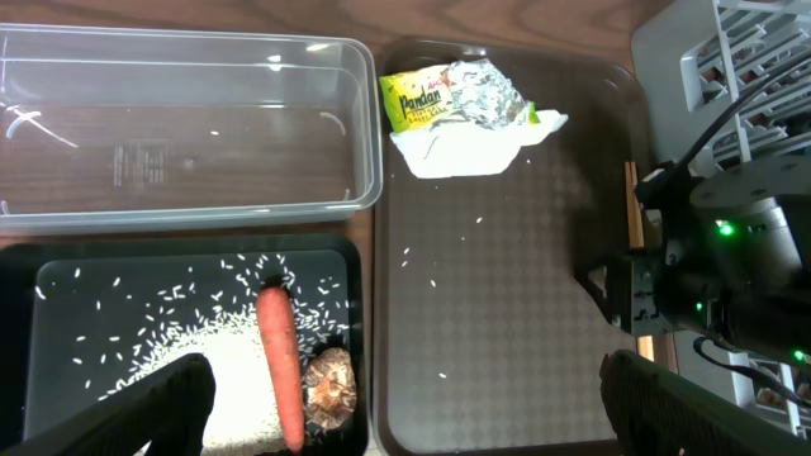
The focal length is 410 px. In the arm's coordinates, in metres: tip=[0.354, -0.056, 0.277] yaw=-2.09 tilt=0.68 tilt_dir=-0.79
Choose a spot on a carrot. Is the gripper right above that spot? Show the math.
Carrot: pixel (274, 309)
Where the gripper would land: (341, 324)
Gap right in the picture: about -0.056 m
Gap up in the picture: about 0.013 m
Picture right, in the arm's axes = (cos(yaw), sin(yaw)) = (cos(-2.09), sin(-2.09)) = (-0.496, -0.868)
Picture up, in the arm's axes = (-sin(yaw), cos(yaw)) = (0.868, -0.496)
Move = gap right * picture right + gap up * picture up = -0.056 * (-0.496, -0.868) + 0.013 * (0.868, -0.496) = (0.039, 0.042) m
Target = tip + move = (0.354, -0.056) + (0.039, 0.042) = (0.393, -0.014) m
Length of the move = sqrt(0.039^2 + 0.042^2) = 0.057 m
Lined up (within 0.02 m)? 0.057 >= 0.02, so no
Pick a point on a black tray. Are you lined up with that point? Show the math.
Black tray: pixel (497, 337)
Where the gripper would land: (341, 324)
Gap right in the picture: about 0.146 m
Gap up in the picture: about -0.012 m
Picture right, in the arm's axes = (cos(yaw), sin(yaw)) = (cos(-2.09), sin(-2.09)) = (-0.496, -0.868)
Picture up, in the arm's axes = (-sin(yaw), cos(yaw)) = (0.868, -0.496)
Move = gap right * picture right + gap up * picture up = 0.146 * (-0.496, -0.868) + (-0.012) * (0.868, -0.496) = (-0.083, -0.121) m
Target = tip + move = (0.354, -0.056) + (-0.083, -0.121) = (0.271, -0.177) m
Length of the move = sqrt((-0.083)^2 + (-0.121)^2) = 0.147 m
Lined up (within 0.02 m)? 0.147 >= 0.02, so no
